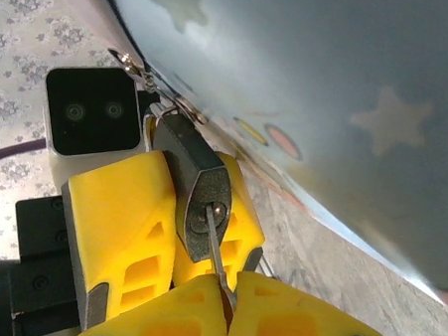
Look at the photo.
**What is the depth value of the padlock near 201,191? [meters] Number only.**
0.097

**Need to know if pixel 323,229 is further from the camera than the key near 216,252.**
Yes.

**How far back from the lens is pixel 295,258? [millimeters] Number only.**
455

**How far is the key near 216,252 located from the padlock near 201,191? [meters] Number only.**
0.016

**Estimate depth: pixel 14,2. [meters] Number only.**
0.632

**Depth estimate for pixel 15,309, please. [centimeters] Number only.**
14.7

